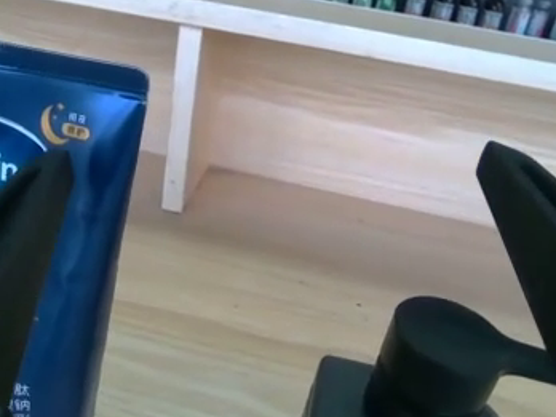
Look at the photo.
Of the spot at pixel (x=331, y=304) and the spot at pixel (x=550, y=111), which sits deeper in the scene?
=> the spot at pixel (x=550, y=111)
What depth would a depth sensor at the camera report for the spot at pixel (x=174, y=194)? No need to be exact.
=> 43cm
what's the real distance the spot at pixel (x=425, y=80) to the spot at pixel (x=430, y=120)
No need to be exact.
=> 4cm
